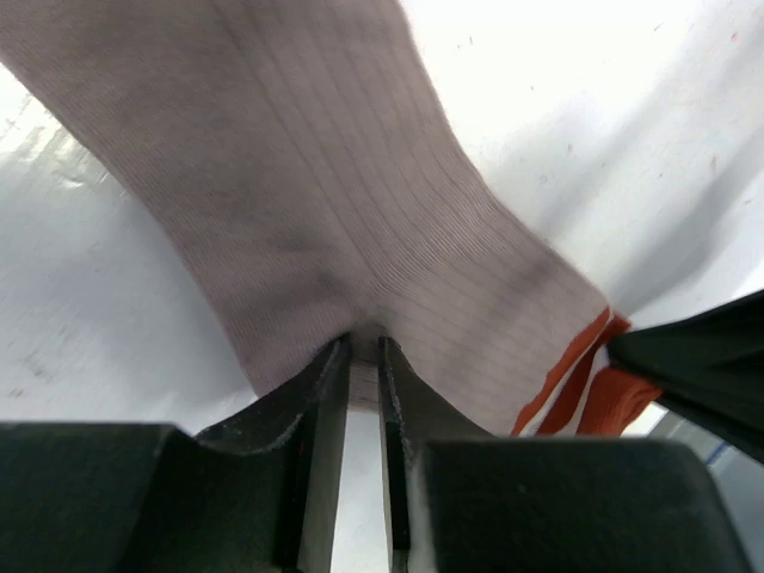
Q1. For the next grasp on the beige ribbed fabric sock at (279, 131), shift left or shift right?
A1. left

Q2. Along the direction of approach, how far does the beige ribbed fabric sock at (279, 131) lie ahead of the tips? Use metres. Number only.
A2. 0.03

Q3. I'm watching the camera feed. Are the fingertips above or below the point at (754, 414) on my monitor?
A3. above

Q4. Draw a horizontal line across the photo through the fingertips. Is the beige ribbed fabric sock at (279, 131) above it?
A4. yes

